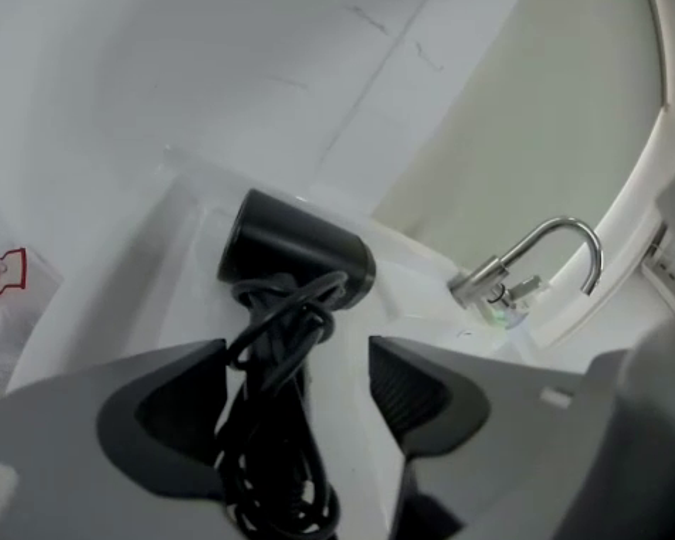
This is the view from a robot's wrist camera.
**Find the chrome faucet and give the pixel.**
x=489, y=274

**Check whether the distance from the camera to the surface at x=219, y=81 is below 9cm. (yes/no)**
No.

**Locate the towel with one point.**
No towel in view.

